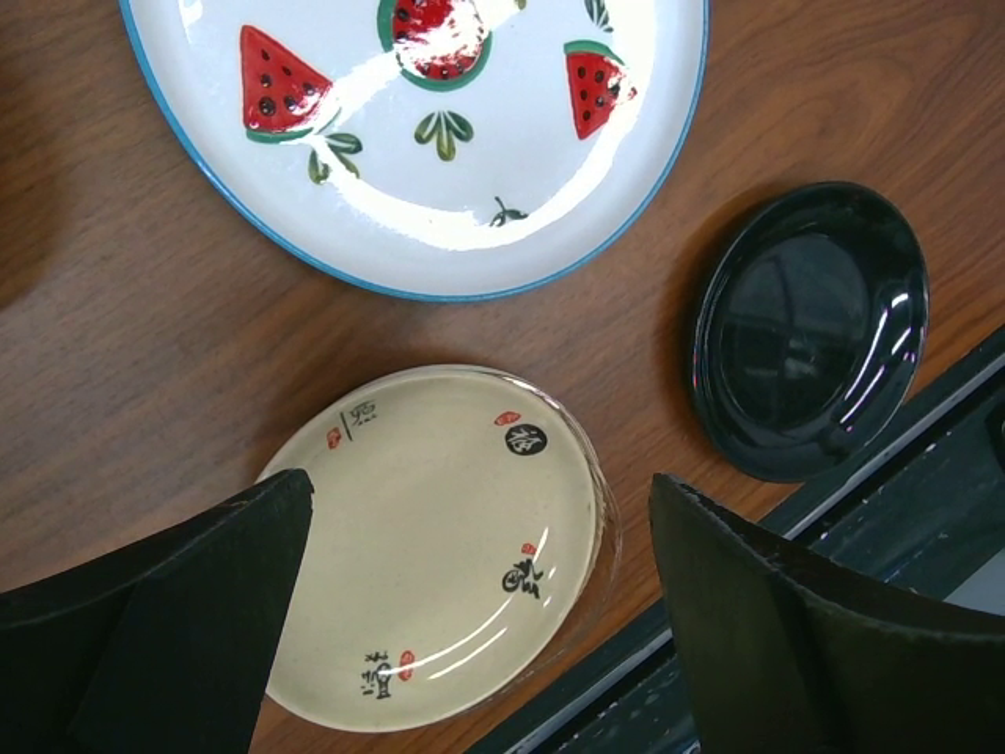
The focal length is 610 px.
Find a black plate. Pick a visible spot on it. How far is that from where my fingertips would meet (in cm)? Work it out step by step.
Where the fingertips would meet: at (478, 483), depth ≈ 14.8 cm
Black plate: at (811, 329), depth ≈ 31.6 cm
Ahead = object depth − fingertip depth = 31.6 − 14.8 = 16.8 cm
Right of the fingertips ≈ 16.3 cm
Down from the fingertips ≈ -5.2 cm
Distance = √(ahead² + right² + down²) = √(16.8² + 16.3² + (-5.2)²) = 24.0 cm
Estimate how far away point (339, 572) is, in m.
0.24
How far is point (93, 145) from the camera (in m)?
0.20
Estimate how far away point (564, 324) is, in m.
0.27
